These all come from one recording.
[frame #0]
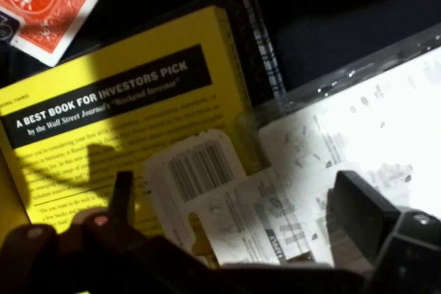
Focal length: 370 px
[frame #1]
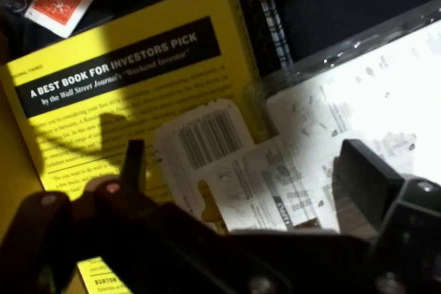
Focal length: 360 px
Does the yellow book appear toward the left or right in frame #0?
Left.
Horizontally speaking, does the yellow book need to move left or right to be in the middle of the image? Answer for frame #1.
Right.
